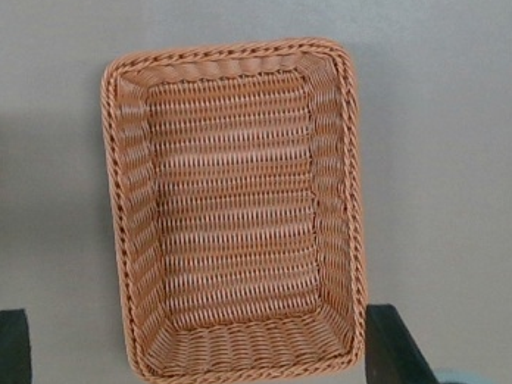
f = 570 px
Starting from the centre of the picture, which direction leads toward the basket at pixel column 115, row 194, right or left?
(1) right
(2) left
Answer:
(2)
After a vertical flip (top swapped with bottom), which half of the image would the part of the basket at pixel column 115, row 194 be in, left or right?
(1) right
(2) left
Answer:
(2)
